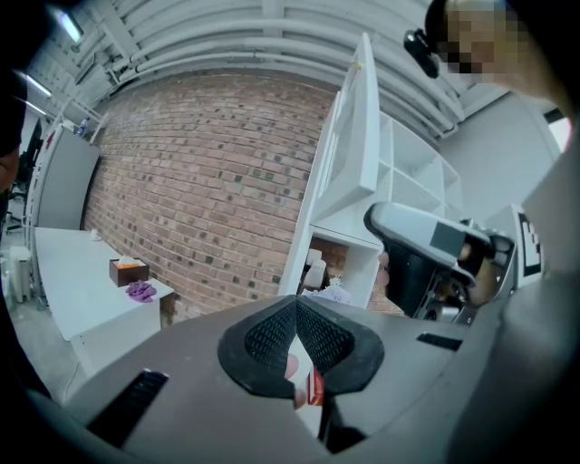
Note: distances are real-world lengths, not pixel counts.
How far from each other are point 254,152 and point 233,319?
829 millimetres

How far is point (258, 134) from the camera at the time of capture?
0.714 metres

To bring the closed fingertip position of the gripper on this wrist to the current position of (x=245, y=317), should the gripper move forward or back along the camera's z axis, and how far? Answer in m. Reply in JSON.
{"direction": "back", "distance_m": 0.039}

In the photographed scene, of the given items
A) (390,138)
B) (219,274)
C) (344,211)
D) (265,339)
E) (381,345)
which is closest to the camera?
(381,345)

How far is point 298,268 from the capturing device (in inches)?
15.69

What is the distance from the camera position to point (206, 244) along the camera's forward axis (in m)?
0.660

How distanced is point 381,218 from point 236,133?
0.936 m

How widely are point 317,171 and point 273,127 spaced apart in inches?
22.08

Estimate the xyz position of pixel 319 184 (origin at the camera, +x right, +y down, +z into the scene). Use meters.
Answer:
(0.080, -0.139, 0.399)

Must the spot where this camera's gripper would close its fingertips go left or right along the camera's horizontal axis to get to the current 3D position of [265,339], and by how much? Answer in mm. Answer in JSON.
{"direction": "left", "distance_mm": 24}

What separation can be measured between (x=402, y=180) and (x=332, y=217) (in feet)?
1.346

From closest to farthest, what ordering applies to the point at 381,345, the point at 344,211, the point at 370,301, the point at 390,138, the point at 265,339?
the point at 381,345, the point at 265,339, the point at 344,211, the point at 390,138, the point at 370,301

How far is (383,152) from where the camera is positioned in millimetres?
444

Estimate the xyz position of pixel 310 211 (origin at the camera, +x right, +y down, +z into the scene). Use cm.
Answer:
(5.2, -5.5, 40.0)

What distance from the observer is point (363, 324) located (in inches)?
2.45

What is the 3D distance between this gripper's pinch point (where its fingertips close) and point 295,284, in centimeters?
30.6

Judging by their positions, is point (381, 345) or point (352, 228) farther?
point (352, 228)

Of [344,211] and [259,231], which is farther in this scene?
[259,231]

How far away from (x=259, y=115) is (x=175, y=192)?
0.712 m

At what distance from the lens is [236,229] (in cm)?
67.9

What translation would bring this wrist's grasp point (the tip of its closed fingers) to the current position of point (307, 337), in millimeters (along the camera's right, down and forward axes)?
(3, 30, -21)

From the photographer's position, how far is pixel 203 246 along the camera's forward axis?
2.159ft

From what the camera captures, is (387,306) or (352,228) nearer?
(352,228)

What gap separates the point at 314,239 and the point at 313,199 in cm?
34.9

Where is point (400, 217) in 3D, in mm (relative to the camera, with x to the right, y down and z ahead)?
(82, -9, 89)

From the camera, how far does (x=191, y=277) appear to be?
0.640m

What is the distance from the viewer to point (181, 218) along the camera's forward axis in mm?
651
